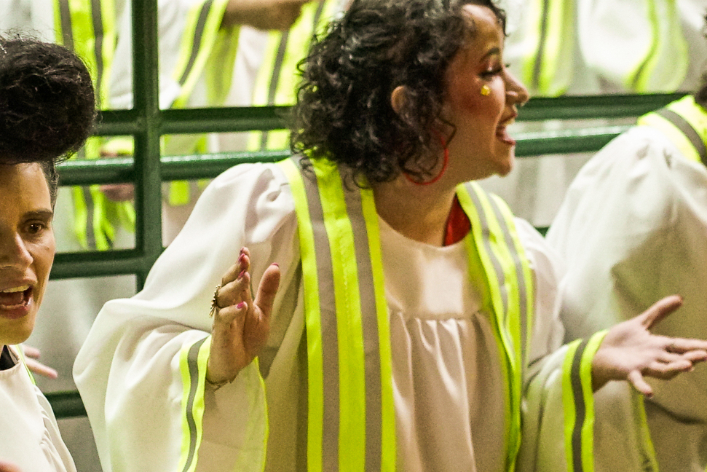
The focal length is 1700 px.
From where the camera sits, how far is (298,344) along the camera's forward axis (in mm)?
2607

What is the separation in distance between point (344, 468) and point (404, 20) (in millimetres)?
699

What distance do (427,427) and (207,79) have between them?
161 cm

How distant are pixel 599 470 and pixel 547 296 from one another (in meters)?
0.31

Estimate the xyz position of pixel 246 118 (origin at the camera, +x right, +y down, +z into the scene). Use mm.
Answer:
(-206, -228, 3339)

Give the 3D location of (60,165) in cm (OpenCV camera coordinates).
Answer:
(-53, -13, 316)

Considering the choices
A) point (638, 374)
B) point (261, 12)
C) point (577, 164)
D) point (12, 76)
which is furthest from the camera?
point (577, 164)

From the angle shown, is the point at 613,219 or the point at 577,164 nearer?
the point at 613,219

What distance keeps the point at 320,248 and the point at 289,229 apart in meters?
0.05

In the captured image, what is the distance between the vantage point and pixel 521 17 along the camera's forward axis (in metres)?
4.54

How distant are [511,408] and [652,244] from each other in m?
0.44

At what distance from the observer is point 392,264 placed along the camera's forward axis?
8.71 feet

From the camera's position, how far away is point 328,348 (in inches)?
101

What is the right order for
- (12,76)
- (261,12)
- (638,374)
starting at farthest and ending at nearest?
(261,12)
(638,374)
(12,76)

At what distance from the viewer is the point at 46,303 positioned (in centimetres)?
371

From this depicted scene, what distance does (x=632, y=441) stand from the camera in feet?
9.23

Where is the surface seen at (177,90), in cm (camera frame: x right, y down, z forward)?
(-39, -33, 389)

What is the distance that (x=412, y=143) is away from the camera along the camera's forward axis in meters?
2.59

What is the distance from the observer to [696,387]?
300 centimetres

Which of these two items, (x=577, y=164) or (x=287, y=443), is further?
(x=577, y=164)

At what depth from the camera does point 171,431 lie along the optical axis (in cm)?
247

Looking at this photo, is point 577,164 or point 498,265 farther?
point 577,164

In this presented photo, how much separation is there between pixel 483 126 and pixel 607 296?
0.50 meters
